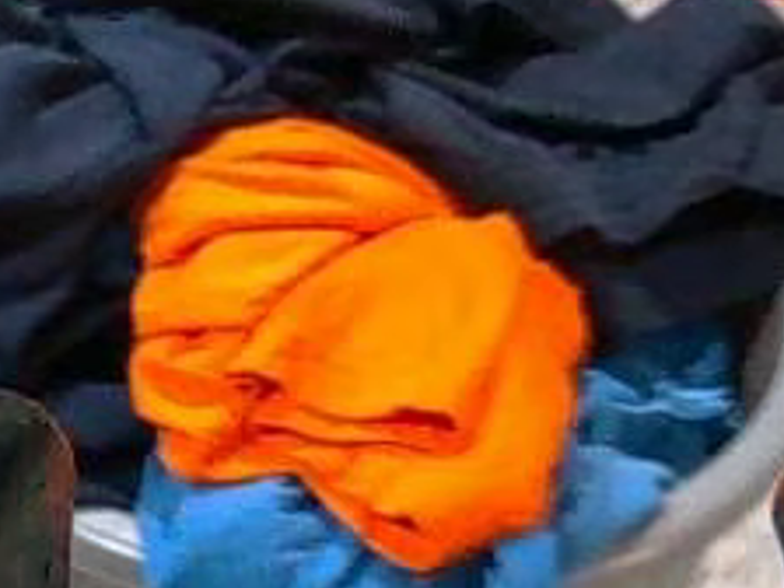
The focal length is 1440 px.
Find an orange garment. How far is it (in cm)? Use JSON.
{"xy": [372, 344], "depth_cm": 39.3}
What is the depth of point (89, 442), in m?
0.41
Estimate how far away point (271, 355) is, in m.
0.39
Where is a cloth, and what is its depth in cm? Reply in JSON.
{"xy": [257, 565], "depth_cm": 36.7}
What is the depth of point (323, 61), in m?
0.52
